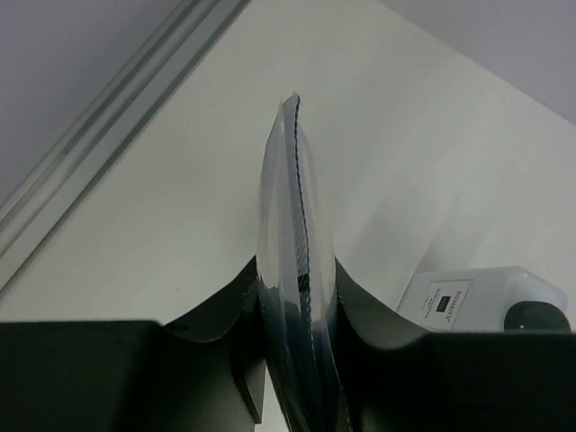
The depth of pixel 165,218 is 38.1 cm.
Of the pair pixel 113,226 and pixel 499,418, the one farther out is pixel 113,226.
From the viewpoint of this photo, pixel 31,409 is 3.0 cm away.
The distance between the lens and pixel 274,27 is 43.9 cm.
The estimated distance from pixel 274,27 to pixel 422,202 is 28.4 cm.
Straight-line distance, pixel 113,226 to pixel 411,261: 32.9 cm.
